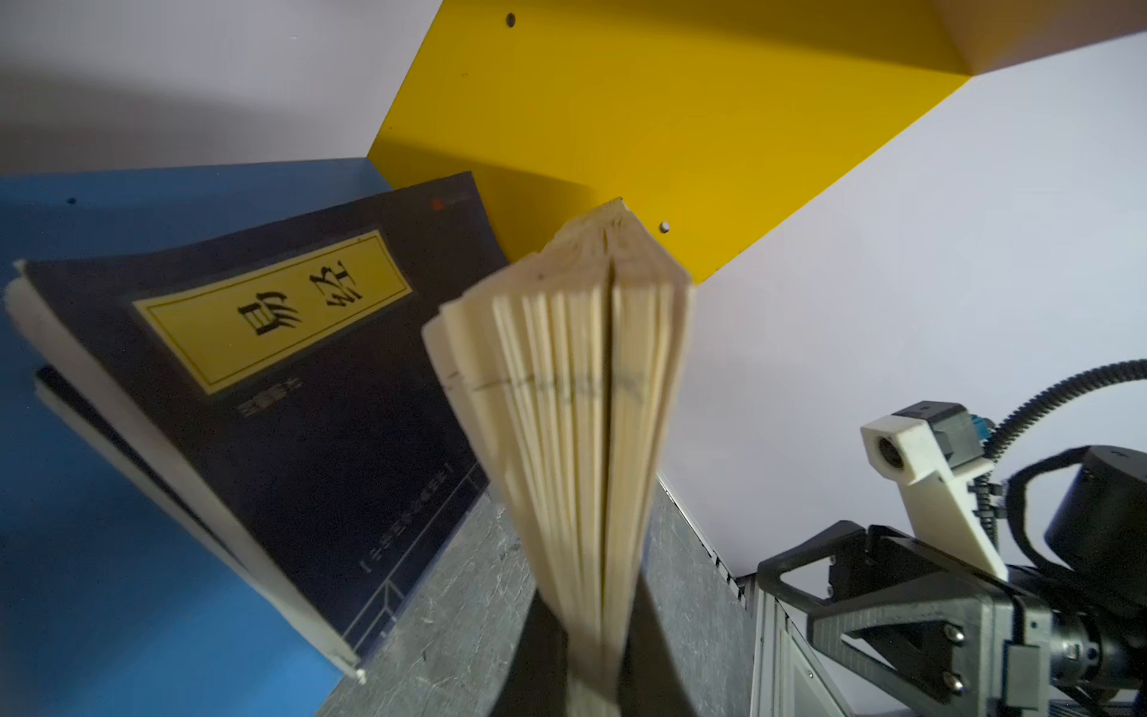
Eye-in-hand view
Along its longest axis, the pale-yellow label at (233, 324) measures 82 mm.
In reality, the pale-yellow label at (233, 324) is 29 mm wide.
